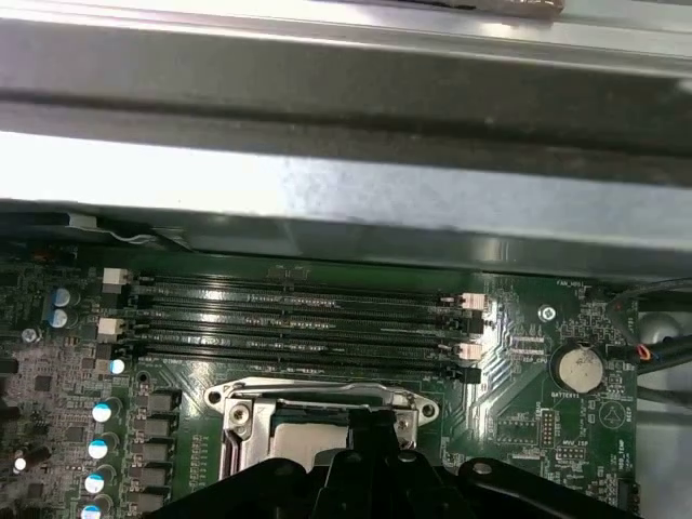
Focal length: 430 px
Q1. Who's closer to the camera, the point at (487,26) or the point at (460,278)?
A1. The point at (460,278).

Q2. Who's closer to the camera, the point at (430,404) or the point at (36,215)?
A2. The point at (36,215).

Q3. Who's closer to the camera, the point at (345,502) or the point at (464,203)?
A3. The point at (464,203).

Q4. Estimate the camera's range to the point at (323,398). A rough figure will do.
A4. Approximately 19 centimetres.

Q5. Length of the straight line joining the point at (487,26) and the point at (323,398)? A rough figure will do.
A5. Approximately 21 centimetres.

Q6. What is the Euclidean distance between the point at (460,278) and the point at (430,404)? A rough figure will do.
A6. Approximately 6 centimetres.

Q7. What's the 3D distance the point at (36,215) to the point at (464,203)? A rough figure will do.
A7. Approximately 14 centimetres.

